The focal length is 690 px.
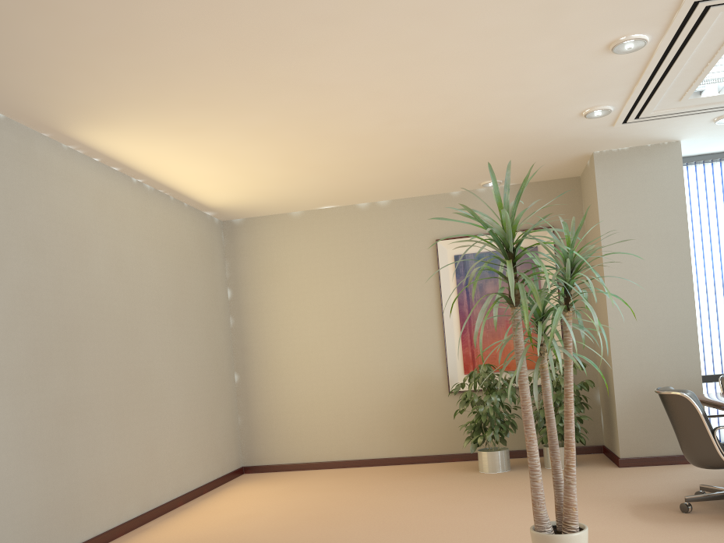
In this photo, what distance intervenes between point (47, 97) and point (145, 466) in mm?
3065

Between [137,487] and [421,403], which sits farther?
[421,403]

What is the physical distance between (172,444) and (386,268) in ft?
10.2

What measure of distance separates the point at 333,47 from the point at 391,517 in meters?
3.35

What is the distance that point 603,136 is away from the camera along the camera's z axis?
6313mm

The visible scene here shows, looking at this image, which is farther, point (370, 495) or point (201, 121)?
point (370, 495)

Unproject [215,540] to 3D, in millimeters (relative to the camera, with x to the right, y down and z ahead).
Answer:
(-1082, 1974, 4877)

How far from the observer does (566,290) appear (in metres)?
3.02

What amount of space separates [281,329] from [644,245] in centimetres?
405

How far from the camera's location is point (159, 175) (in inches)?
249

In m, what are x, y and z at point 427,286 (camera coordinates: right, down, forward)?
(0.75, 0.17, 7.86)

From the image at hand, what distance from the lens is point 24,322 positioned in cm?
457

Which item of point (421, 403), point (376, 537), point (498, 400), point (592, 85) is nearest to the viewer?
point (376, 537)

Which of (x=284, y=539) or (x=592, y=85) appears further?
(x=592, y=85)

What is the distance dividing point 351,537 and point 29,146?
352cm

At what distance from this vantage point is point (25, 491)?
4302 millimetres

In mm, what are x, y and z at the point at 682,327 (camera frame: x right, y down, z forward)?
(3018, 529, 6441)

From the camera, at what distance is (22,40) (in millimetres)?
3763

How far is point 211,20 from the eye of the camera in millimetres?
3726

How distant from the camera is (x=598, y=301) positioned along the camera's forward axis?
7028mm

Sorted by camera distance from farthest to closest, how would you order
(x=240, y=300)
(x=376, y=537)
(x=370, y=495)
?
1. (x=240, y=300)
2. (x=370, y=495)
3. (x=376, y=537)

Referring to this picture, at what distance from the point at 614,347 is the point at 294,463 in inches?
150

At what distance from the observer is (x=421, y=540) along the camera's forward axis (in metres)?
4.41
